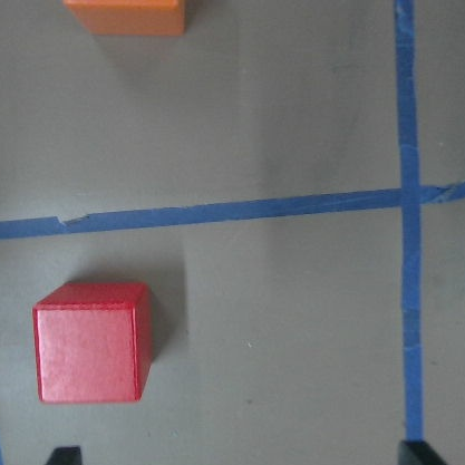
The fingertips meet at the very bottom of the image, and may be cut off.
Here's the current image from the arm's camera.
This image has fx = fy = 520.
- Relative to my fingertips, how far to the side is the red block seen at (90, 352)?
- Left by 2.5 inches.
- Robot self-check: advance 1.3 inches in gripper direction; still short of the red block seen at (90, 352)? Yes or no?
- Yes.
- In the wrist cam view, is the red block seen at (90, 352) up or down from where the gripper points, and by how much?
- Up by 0.5 inches.
